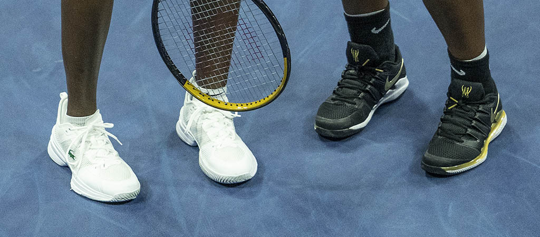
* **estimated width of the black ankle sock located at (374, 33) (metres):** 0.10
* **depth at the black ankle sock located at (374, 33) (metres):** 1.89
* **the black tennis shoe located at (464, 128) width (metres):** 0.11
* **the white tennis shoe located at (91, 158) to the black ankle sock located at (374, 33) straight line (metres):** 0.67
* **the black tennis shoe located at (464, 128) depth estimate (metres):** 1.82
